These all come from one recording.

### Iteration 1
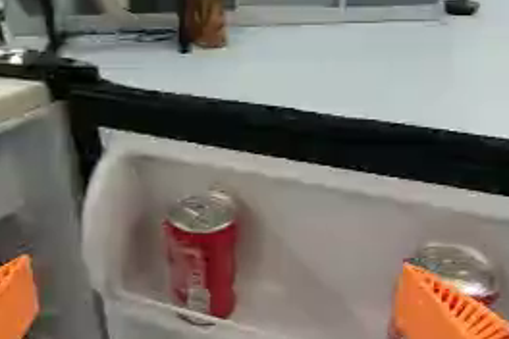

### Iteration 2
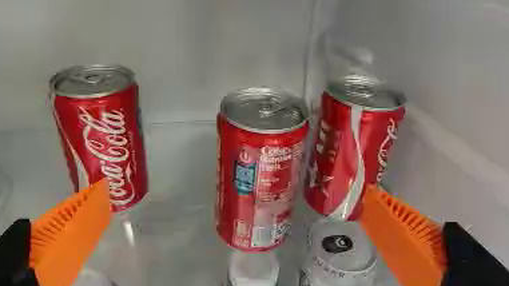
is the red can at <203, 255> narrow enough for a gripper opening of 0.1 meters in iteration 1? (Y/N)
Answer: Y
